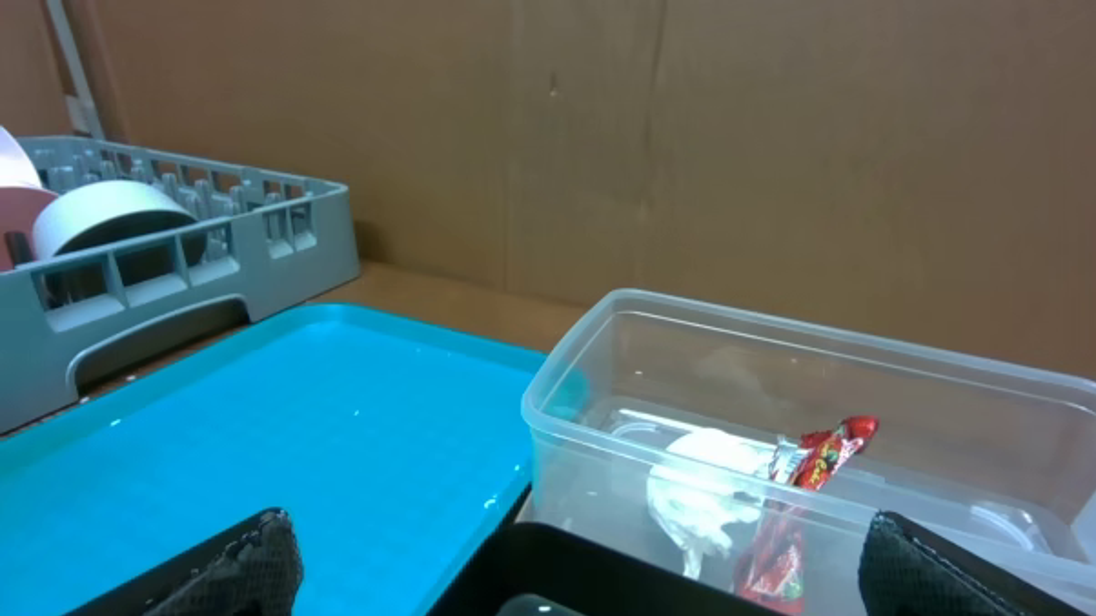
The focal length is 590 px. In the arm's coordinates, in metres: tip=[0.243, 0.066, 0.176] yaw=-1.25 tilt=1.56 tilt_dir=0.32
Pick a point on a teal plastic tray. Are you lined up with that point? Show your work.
Teal plastic tray: at (337, 418)
Spot straight below the gripper: below the picture
Error right in the picture: about -0.164 m
Error up in the picture: about 0.290 m
Picture right, in the arm's axes = (cos(yaw), sin(yaw)) = (cos(-1.25), sin(-1.25)) = (0.315, -0.949)
Picture up, in the arm's axes = (-sin(yaw), cos(yaw)) = (0.949, 0.315)
Move = error right * picture right + error up * picture up = -0.164 * (0.315, -0.949) + 0.290 * (0.949, 0.315) = (0.224, 0.247) m
New position = tip + move = (0.243, 0.066) + (0.224, 0.247) = (0.467, 0.313) m
Distance to move = sqrt(0.224^2 + 0.247^2) = 0.333 m
Lined up (within 0.02 m)? 0.333 >= 0.02, so no
